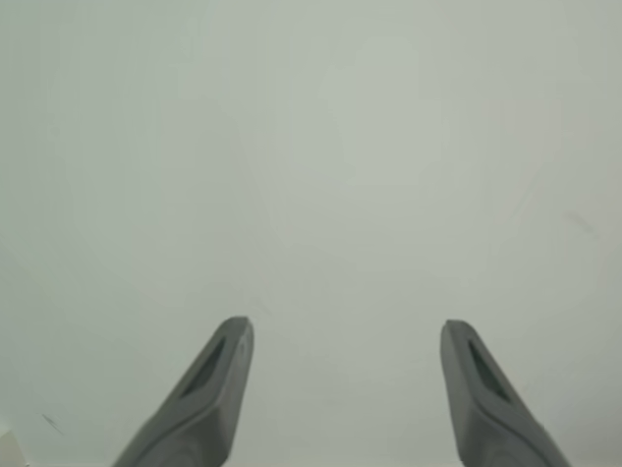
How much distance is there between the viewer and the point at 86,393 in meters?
0.828

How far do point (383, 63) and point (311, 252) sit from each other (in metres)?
0.244

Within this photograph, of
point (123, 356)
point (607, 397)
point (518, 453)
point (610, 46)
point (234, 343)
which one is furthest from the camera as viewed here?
point (123, 356)

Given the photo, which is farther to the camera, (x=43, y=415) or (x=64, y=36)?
(x=43, y=415)

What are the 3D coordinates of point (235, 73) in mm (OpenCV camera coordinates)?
(-90, -190, 621)

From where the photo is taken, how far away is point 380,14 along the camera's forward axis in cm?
55.9

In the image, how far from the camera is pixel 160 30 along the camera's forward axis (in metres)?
0.635

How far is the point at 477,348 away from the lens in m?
0.094

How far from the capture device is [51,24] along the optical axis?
2.210 ft

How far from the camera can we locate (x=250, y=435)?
0.759 metres

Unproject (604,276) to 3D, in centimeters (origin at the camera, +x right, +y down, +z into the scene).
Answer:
(35.4, 5.0, 55.0)

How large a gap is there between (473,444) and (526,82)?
1.755 ft

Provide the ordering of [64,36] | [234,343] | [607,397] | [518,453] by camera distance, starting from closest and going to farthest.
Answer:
[518,453] < [234,343] < [607,397] < [64,36]

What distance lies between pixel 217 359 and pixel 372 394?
0.629 m

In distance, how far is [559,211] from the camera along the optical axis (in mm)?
550

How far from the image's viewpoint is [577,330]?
0.574 metres

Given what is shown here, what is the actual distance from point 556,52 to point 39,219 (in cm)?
72.7

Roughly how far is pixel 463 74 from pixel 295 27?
0.198 meters

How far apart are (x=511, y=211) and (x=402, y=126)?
0.539 feet

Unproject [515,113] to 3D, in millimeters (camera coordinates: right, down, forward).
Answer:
(227, -133, 541)

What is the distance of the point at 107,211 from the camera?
723 mm

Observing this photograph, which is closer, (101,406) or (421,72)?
(421,72)

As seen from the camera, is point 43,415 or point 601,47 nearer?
point 601,47
